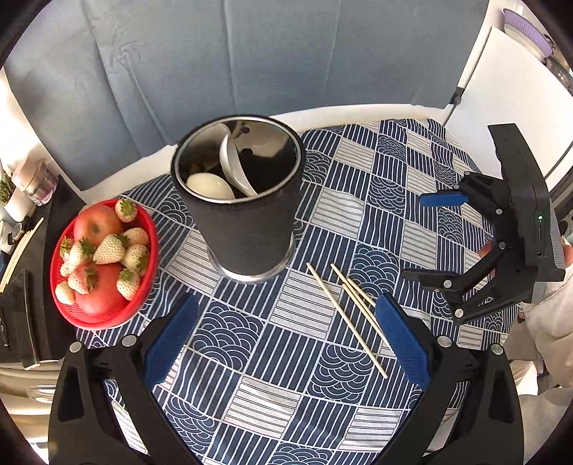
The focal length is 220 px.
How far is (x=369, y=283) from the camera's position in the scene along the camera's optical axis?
10.97 inches

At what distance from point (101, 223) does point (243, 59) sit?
1.070 ft

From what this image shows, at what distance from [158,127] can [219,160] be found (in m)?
0.241

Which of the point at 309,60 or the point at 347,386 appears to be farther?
the point at 309,60

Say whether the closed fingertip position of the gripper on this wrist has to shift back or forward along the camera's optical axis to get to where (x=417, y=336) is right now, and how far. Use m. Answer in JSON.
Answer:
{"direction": "back", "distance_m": 0.060}

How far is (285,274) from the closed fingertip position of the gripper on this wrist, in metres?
0.149

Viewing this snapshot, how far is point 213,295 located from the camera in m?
0.257

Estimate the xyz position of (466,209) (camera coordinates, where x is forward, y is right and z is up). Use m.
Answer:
(0.360, 0.395, 0.051)

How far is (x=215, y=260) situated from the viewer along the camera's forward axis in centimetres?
27.7

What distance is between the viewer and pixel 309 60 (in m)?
0.321

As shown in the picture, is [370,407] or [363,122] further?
[363,122]

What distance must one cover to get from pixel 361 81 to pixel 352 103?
68mm

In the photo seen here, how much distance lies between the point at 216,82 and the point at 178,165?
25.5cm

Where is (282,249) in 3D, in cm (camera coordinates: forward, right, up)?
(24.3, -0.4, -1.8)

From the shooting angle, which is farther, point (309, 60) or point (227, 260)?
point (309, 60)

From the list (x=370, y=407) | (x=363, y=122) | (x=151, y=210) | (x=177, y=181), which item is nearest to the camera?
(x=177, y=181)

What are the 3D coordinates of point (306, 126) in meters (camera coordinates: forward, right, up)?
(0.428, 0.045, 0.226)

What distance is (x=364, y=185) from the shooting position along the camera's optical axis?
0.356 metres

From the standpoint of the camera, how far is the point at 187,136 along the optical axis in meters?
0.162

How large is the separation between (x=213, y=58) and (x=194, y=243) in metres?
0.293

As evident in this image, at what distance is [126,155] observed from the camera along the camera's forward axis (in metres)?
0.326

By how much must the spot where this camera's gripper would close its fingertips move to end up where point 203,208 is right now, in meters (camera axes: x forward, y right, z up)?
(0.007, -0.054, 0.051)

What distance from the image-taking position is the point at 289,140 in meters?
0.173

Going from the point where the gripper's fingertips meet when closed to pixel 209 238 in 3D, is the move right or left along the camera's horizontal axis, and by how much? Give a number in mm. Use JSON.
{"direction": "left", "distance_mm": 68}

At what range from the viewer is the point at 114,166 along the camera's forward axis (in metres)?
0.328

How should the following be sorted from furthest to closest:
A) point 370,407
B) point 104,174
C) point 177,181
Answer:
point 104,174
point 370,407
point 177,181

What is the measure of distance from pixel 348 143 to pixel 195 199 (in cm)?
36.4
